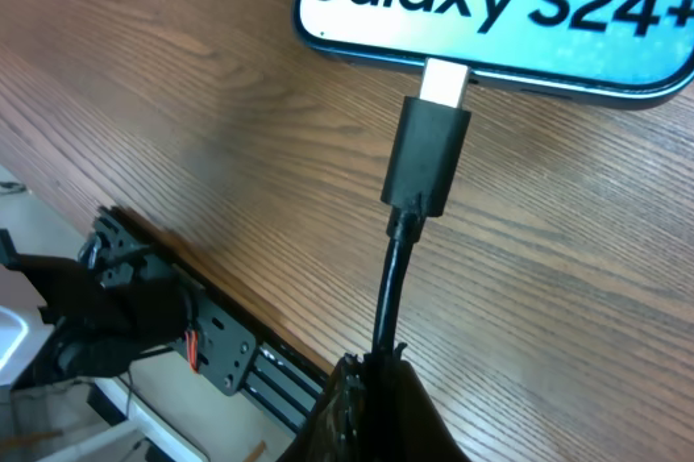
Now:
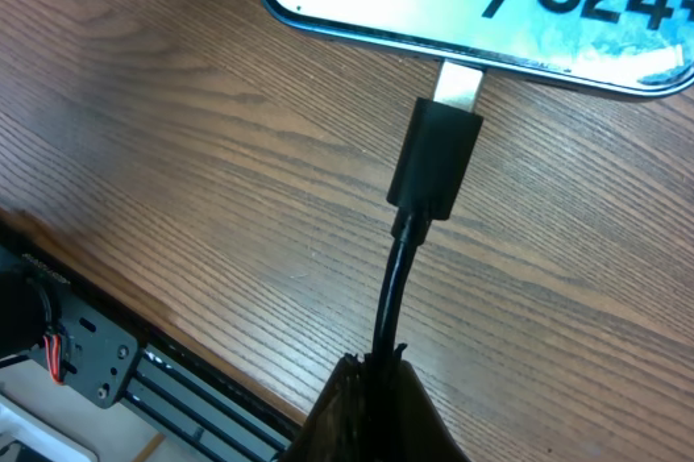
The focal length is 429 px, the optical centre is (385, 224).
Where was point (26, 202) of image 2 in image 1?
[174, 222]
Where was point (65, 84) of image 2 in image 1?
[205, 127]
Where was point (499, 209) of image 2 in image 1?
[581, 222]
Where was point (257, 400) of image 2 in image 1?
hidden
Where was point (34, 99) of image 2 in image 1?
[183, 140]
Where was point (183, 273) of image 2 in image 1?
[293, 281]
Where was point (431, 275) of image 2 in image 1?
[514, 285]
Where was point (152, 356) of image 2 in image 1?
[266, 353]
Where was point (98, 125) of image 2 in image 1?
[228, 158]
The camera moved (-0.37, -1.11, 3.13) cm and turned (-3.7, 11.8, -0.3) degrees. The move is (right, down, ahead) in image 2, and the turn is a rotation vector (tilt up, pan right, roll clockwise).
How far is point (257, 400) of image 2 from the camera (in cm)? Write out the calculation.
In image 1: hidden, so can't triangulate
Depth by eye ≈ 32.9 cm
